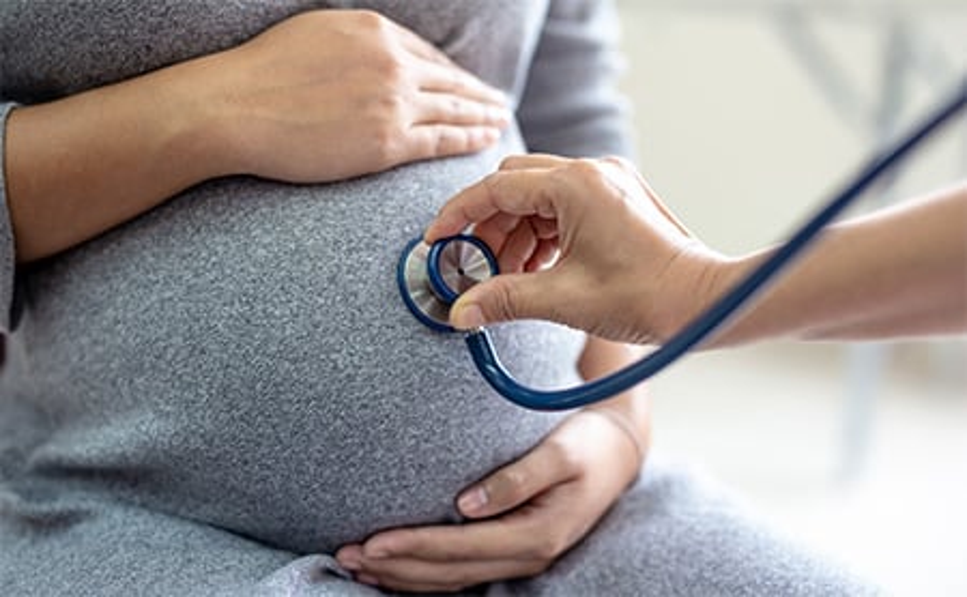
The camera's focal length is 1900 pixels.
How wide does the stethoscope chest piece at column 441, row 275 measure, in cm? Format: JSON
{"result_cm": 4.6}
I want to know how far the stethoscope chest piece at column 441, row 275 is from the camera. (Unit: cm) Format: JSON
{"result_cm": 90.0}
